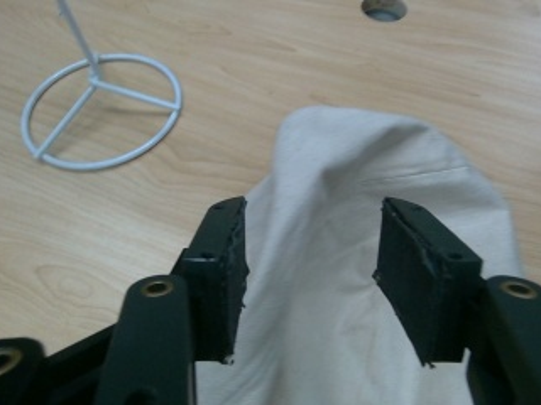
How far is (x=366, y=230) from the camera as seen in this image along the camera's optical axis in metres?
0.25

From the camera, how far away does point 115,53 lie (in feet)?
1.19

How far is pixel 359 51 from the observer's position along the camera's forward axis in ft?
1.17

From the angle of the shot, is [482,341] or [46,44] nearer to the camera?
[482,341]

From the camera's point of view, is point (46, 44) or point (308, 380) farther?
point (46, 44)

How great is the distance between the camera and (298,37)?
37.0 centimetres

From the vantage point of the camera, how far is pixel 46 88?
0.34 metres

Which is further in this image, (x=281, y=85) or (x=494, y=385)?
(x=281, y=85)

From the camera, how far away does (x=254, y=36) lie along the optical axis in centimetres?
37.2

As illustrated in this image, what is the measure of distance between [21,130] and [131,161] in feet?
0.35

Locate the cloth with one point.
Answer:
(347, 161)

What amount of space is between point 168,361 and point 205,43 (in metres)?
0.37

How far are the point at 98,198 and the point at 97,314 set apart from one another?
8.9cm

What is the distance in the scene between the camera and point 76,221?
0.27 m

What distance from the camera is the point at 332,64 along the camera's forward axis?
34.8cm

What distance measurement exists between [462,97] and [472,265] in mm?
307

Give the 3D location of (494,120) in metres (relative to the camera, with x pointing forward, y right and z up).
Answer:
(0.308, 0.193, 0.070)

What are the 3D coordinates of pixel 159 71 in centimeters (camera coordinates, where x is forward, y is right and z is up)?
(34.9, -10.4, 12.4)
